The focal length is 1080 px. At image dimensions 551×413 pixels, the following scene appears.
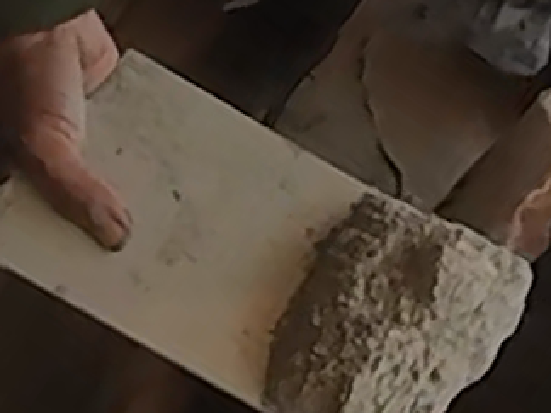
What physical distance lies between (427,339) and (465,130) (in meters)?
0.731

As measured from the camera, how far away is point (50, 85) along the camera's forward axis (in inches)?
18.60

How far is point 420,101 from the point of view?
47.51 inches

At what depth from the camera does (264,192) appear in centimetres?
52.2

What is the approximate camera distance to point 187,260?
50.1cm

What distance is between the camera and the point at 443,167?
3.869ft

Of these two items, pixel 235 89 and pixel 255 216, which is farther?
pixel 235 89

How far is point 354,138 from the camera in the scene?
3.955 ft

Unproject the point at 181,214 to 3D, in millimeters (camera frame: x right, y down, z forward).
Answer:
(-45, 4, 506)

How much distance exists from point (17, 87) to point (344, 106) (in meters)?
0.773

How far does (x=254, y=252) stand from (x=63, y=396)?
584 mm

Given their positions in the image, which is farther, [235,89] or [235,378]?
[235,89]

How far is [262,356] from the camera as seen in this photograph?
500 mm

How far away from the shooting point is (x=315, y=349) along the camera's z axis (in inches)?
18.74

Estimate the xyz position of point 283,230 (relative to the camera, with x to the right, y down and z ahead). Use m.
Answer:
(0.003, 0.011, 0.518)

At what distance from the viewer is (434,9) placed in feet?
4.060

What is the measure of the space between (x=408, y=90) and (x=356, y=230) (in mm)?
728

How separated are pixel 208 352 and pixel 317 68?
0.771 m

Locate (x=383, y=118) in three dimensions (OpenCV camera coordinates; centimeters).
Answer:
(11.7, -9.7, 120.5)

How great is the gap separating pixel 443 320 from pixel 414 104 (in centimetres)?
74.7
